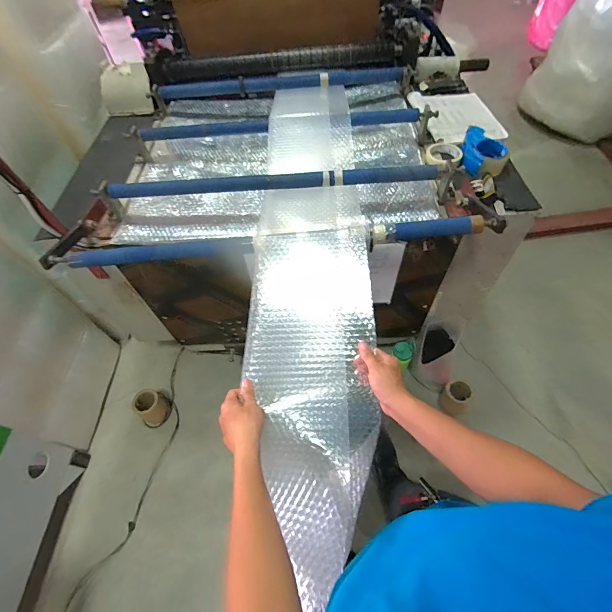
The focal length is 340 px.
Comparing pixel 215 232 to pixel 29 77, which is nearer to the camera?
pixel 215 232

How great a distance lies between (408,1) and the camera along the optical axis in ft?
3.71

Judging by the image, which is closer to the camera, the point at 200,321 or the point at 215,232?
the point at 215,232

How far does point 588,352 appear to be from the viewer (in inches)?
54.72

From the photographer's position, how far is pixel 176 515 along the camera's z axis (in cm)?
126.8

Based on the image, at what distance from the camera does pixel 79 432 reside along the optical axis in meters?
1.26

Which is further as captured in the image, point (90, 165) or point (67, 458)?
point (67, 458)

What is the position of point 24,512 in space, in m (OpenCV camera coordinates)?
(-0.853, 0.625, 1.030)

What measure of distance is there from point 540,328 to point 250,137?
4.491ft

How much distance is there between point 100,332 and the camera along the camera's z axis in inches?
55.29

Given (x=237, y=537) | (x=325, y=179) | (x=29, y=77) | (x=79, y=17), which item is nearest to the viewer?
(x=237, y=537)

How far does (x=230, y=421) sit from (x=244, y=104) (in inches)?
46.59

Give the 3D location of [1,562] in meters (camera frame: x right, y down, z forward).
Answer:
(-0.842, 0.708, 0.942)

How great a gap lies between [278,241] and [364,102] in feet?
2.54

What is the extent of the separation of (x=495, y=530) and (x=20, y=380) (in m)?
1.28

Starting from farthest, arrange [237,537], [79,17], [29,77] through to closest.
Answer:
[79,17] > [29,77] > [237,537]

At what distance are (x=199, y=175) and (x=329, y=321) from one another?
675 millimetres

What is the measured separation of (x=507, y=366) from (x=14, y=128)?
74.41 inches

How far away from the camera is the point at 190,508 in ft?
4.24

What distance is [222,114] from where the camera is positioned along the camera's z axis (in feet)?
3.93

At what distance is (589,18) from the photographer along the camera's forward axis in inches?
71.24

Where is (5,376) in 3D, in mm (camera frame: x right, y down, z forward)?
(-882, 205, 987)

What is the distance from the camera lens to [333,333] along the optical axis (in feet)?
1.92
